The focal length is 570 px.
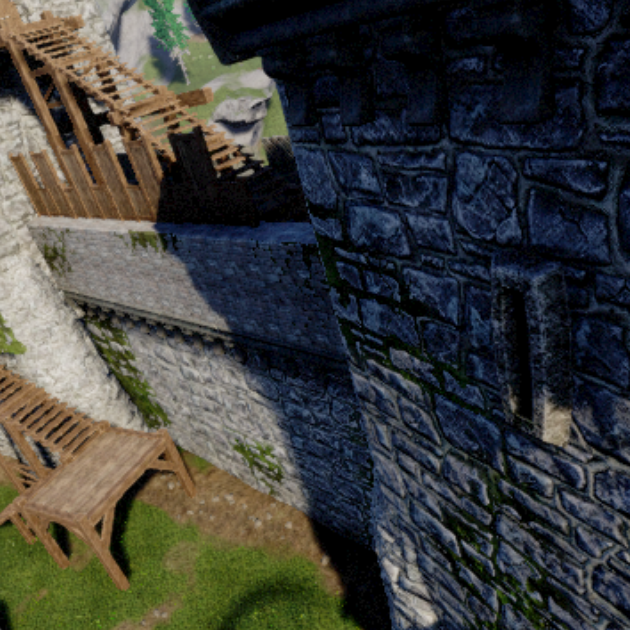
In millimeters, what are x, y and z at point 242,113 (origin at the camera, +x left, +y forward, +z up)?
(8719, 69908, 23751)

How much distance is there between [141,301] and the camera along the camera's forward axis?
56.1 feet

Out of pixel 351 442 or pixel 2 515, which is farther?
pixel 2 515

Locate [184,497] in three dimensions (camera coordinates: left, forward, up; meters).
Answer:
(4.82, 20.28, -6.74)

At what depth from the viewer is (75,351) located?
20.9 metres

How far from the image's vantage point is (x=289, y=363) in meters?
14.1

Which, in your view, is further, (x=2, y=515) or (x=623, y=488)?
(x=2, y=515)

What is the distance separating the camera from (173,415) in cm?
2164

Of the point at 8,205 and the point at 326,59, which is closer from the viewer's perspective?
the point at 326,59

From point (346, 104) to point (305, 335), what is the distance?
7.12 metres

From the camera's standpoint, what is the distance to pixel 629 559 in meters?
5.37

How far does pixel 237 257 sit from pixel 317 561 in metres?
9.95

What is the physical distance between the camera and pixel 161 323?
18.0 m

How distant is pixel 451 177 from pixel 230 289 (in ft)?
29.1

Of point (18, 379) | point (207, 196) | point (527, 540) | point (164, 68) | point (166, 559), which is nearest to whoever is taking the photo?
point (527, 540)

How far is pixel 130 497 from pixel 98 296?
25.5 ft

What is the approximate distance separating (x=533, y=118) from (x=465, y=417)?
3.65 m

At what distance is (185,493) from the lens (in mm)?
20212

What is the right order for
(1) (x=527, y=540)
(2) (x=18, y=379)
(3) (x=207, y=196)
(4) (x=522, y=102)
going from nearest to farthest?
(4) (x=522, y=102), (1) (x=527, y=540), (3) (x=207, y=196), (2) (x=18, y=379)

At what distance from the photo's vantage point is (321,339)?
12.1 meters

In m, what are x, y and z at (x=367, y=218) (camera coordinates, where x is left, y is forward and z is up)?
(-0.58, 6.57, 1.07)

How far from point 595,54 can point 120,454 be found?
1837 centimetres

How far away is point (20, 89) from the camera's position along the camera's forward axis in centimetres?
2021
